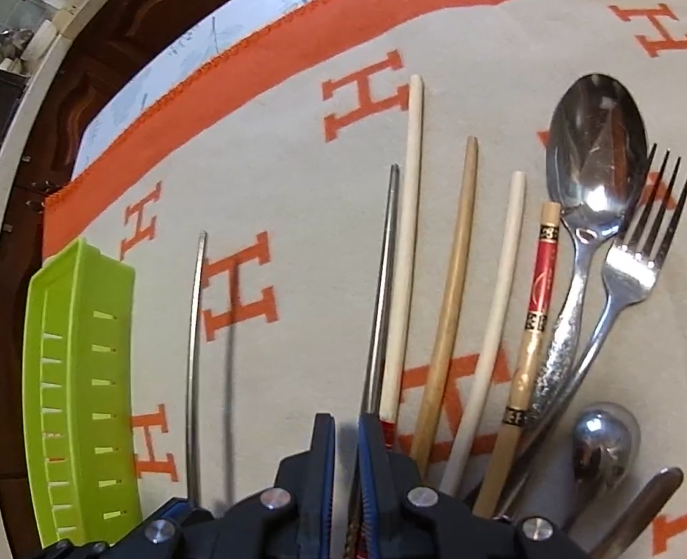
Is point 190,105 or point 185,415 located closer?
point 185,415

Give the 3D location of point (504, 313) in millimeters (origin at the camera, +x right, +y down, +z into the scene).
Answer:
(55, 11, 119)

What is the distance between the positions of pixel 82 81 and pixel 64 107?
0.096m

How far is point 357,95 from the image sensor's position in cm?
17.3

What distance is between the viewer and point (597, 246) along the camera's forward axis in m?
0.107

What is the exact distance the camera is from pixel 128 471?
181mm

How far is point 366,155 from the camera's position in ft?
0.529

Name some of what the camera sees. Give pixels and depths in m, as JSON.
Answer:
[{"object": "shorter white chopstick", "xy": [497, 322], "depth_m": 0.119}, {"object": "long white chopstick", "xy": [405, 248], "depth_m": 0.141}, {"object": "red-banded chopstick", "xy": [537, 322], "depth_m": 0.109}, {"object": "large spoon", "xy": [595, 150], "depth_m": 0.102}, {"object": "fork", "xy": [644, 248], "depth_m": 0.099}, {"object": "tan wooden chopstick", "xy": [451, 297], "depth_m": 0.128}]

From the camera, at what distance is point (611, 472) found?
8.7 centimetres

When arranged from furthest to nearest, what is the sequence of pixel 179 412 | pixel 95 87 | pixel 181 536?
pixel 95 87
pixel 179 412
pixel 181 536

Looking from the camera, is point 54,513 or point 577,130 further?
point 54,513

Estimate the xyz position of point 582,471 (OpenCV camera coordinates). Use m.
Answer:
(0.079, 0.060, 0.093)

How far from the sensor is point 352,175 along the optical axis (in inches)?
6.38

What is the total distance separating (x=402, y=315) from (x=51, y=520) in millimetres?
314

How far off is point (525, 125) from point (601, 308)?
0.256ft

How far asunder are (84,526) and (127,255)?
0.179 m

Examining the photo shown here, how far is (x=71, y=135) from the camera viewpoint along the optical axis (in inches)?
20.10

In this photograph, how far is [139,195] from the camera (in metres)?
0.244
